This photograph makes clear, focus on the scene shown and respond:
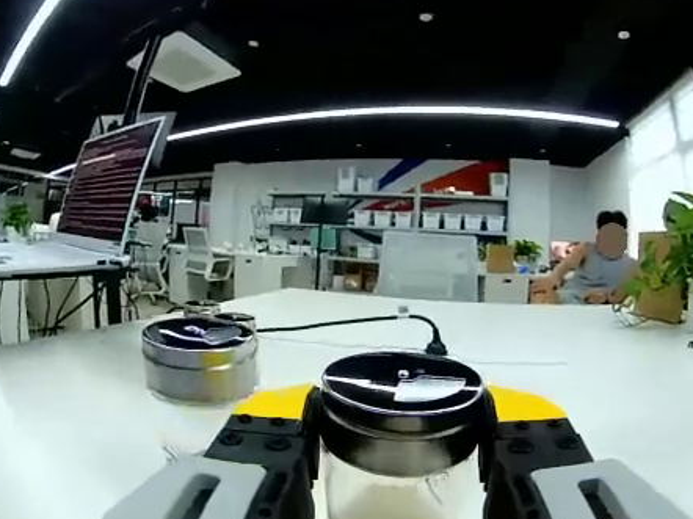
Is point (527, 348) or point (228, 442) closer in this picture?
point (228, 442)

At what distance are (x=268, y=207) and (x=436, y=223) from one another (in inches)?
111.32

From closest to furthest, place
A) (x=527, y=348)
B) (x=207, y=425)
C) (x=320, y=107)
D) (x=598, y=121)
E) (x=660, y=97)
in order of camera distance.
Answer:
(x=207, y=425) → (x=527, y=348) → (x=660, y=97) → (x=598, y=121) → (x=320, y=107)

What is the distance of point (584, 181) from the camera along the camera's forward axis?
4.317m

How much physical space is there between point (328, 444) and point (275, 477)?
0.036m

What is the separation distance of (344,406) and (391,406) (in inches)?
0.53

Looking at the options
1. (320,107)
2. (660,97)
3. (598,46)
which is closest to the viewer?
(598,46)

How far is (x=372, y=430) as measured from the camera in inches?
3.26

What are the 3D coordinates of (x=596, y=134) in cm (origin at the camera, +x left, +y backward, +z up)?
(-346.7, -342.6, 177.0)

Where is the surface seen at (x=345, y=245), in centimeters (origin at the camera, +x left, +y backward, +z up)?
(1.5, -567.3, 24.1)

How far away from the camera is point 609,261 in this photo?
5.088ft

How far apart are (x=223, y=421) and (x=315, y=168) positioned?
5.730 metres

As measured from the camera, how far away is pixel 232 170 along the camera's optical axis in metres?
5.690

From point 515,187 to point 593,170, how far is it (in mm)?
1403

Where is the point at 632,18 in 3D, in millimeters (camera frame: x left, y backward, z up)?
(-2101, -1266, 1873)

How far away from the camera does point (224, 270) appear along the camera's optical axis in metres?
3.741

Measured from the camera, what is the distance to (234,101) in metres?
3.763

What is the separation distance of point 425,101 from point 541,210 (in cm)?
267.3

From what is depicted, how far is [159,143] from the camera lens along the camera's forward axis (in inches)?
60.73

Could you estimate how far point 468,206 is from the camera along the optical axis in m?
4.898

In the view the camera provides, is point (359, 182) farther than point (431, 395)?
Yes

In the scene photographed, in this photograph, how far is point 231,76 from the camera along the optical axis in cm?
287.0

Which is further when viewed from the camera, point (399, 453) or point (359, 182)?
point (359, 182)
